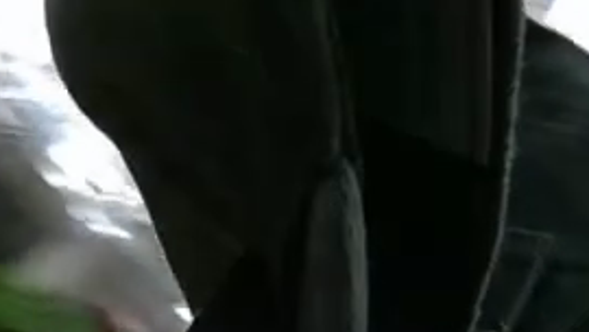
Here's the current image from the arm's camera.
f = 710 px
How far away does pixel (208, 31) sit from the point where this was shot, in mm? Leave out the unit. 97
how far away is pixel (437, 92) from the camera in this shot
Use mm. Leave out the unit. 108
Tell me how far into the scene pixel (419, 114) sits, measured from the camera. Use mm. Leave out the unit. 109
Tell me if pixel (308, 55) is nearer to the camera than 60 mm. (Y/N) N
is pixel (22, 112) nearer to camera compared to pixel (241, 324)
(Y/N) N
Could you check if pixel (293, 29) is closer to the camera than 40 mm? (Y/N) N
